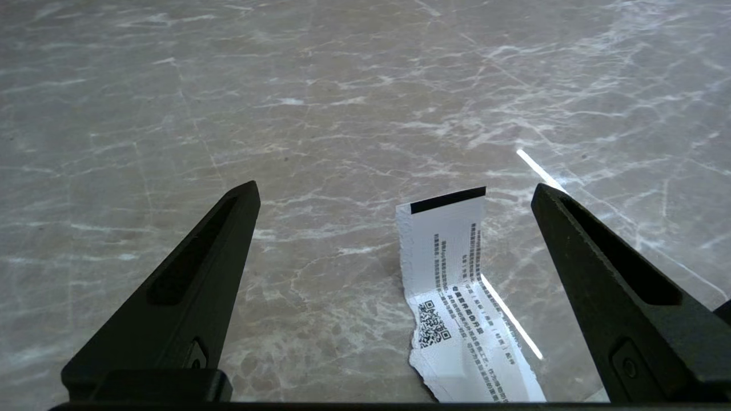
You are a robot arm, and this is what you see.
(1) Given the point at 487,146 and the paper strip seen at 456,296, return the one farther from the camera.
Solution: The point at 487,146 is farther.
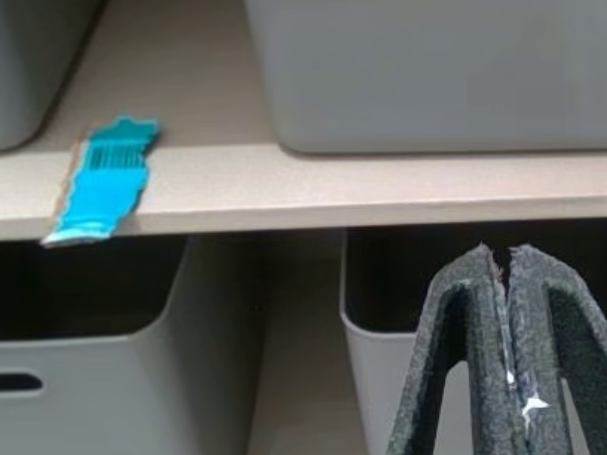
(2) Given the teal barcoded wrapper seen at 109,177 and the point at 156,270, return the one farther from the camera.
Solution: The point at 156,270 is farther.
